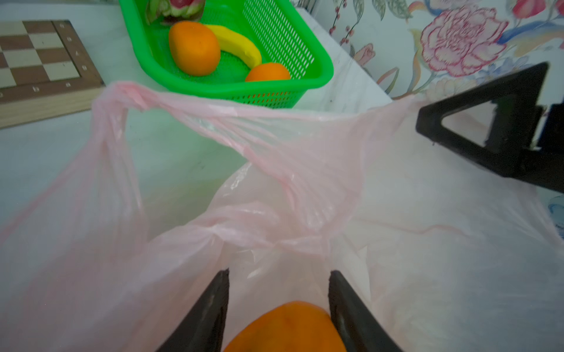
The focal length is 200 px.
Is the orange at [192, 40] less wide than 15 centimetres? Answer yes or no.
Yes
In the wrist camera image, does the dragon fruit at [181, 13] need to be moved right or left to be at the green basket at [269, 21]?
Right
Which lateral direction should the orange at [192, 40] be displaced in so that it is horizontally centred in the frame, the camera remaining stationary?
Right
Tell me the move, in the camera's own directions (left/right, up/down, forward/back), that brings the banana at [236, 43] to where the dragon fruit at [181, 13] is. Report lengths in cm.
Left: 8.3 centimetres / up: 2.3 centimetres / back: 3.7 centimetres
